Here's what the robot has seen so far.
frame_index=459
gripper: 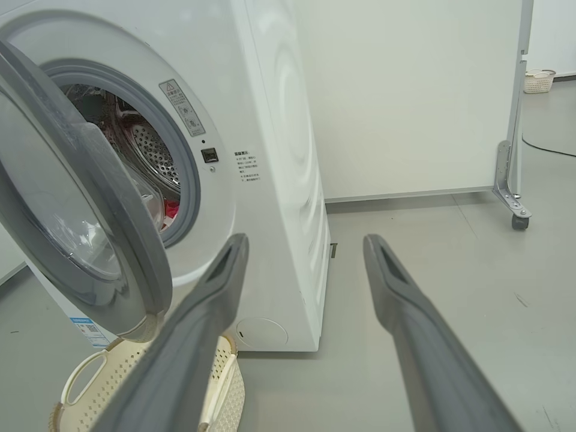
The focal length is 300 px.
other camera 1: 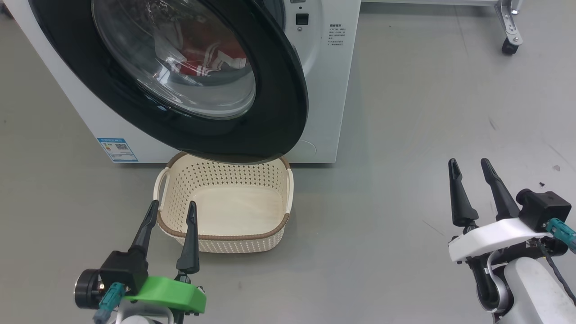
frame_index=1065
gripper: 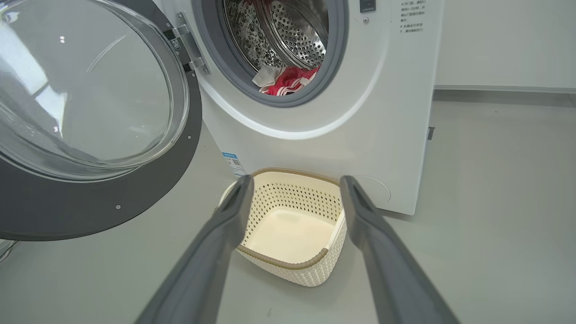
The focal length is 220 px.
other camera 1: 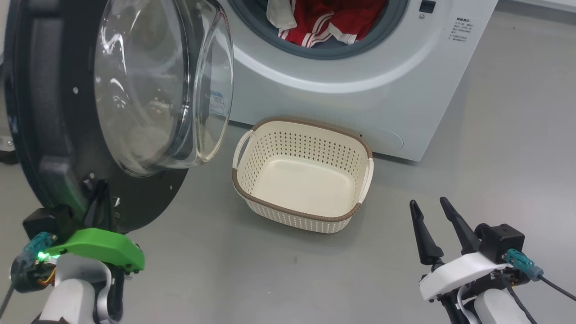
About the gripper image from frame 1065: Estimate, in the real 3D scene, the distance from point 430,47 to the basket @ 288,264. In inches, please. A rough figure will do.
16
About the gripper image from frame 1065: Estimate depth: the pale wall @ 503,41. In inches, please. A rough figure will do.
27
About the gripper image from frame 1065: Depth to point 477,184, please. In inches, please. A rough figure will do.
23
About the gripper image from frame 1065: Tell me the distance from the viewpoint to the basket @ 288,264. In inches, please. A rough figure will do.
17
